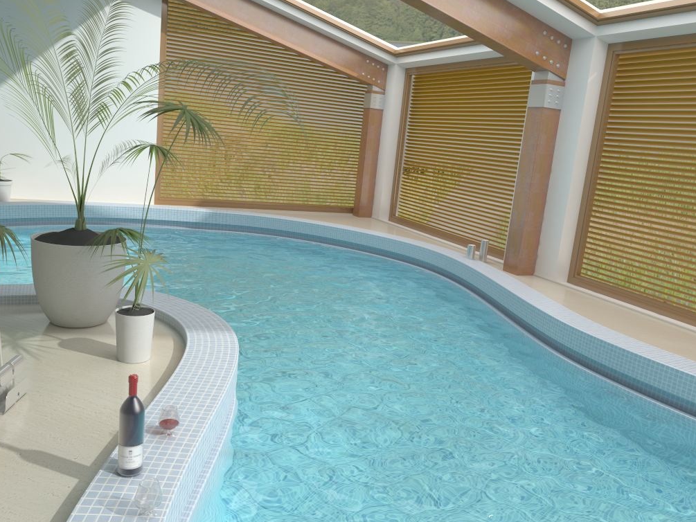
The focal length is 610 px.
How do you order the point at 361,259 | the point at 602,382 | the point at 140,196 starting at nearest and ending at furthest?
the point at 602,382
the point at 361,259
the point at 140,196

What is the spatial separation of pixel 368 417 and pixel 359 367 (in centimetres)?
91

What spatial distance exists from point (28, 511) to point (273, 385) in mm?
2200

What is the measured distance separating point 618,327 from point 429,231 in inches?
209

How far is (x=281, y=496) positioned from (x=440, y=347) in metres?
2.90

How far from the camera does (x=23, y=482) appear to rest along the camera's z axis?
8.57 ft

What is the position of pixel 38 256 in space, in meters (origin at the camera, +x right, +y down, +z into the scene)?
(-2.17, -0.03, 4.32)

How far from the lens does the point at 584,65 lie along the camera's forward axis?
7.54 metres

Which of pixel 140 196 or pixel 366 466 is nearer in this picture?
pixel 366 466

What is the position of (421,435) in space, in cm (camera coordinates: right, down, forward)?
(47, 113, 395)

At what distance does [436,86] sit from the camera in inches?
447

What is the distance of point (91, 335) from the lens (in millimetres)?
4406

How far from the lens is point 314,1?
17416 mm

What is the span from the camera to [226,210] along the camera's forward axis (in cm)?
1168

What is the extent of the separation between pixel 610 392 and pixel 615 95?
4.30 metres

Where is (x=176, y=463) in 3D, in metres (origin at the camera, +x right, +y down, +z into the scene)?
(-0.76, 0.90, 2.73)

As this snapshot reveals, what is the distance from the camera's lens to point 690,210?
675 centimetres

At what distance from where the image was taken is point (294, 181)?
18466mm

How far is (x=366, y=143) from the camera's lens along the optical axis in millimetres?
12333

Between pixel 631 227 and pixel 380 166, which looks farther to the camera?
pixel 631 227

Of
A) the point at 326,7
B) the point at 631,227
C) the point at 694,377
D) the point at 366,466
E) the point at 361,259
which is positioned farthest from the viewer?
the point at 326,7

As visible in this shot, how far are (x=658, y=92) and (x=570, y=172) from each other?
4.29 ft

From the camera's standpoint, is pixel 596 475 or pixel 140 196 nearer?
pixel 596 475
